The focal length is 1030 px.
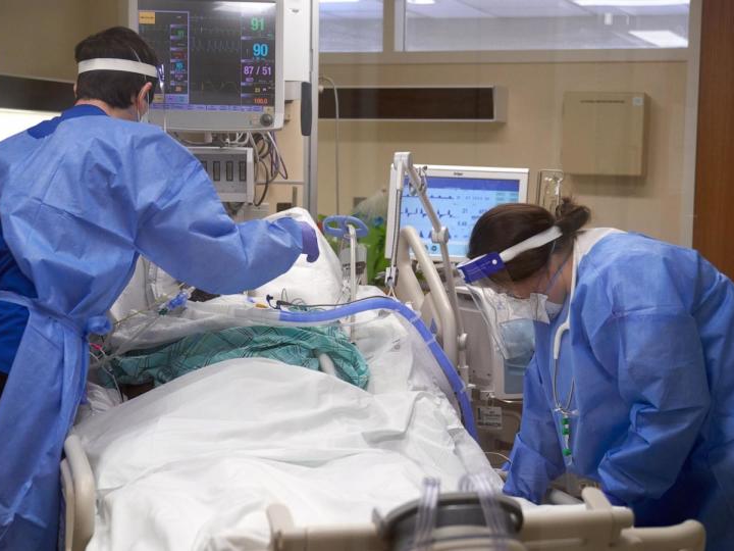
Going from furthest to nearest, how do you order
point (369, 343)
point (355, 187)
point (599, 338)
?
point (355, 187) → point (369, 343) → point (599, 338)

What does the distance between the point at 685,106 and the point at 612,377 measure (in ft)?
9.36

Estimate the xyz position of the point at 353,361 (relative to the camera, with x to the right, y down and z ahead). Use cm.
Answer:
(-4, 22, 264)

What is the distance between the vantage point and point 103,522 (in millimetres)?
1905

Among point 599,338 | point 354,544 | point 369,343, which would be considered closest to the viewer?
point 354,544

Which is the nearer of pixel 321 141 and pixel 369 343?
pixel 369 343

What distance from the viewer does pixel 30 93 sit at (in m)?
4.85

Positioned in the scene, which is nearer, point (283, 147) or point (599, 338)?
point (599, 338)

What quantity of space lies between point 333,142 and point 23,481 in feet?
11.2

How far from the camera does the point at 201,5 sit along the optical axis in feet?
12.0

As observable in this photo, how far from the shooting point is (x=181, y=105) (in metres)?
3.68

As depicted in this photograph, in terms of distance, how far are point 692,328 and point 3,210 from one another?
1468 mm

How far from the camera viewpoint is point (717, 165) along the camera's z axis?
14.2 feet

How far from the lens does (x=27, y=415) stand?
87.0 inches

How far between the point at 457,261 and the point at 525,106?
1425mm

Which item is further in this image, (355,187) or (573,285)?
(355,187)

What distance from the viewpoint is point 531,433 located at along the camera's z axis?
228cm

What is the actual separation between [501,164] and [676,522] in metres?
3.21

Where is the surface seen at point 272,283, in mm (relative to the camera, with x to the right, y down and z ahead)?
(-288, 23, 3131)

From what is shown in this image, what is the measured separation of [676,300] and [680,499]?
44 centimetres

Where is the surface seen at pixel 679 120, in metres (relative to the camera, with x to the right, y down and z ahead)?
(1.37, -0.68, 4.55)

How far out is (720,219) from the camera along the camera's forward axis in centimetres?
433

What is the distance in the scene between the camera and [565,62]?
16.0 feet
